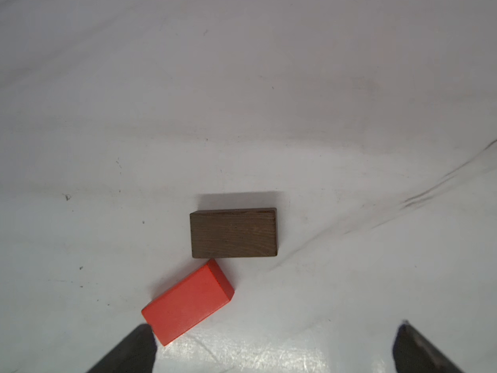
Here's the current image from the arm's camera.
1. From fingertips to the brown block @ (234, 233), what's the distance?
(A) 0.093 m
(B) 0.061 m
(A)
